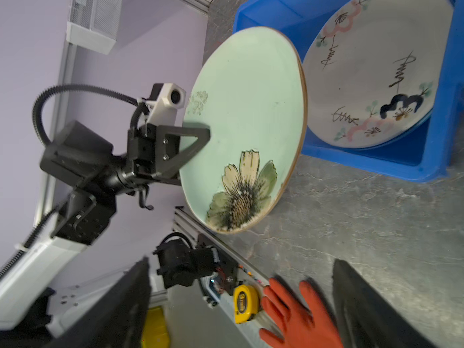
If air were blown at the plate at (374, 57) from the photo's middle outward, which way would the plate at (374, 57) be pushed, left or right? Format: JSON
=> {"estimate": "right"}
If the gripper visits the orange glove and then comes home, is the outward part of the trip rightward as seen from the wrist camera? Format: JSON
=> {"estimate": "yes"}
